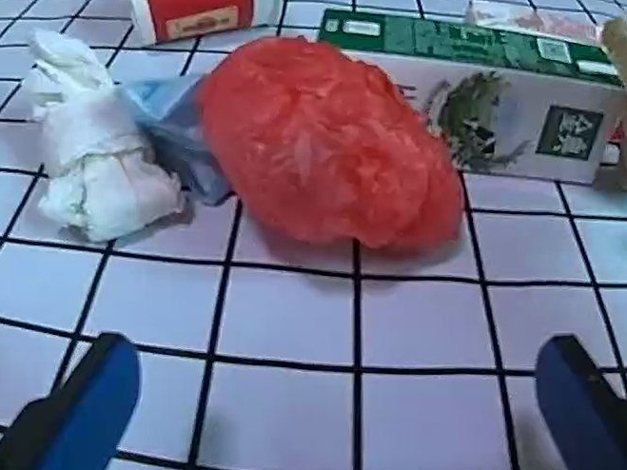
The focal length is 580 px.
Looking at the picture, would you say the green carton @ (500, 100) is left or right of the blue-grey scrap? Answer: right
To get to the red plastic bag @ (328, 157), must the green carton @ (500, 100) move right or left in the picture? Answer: left
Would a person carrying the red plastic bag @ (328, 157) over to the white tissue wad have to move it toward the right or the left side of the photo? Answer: left
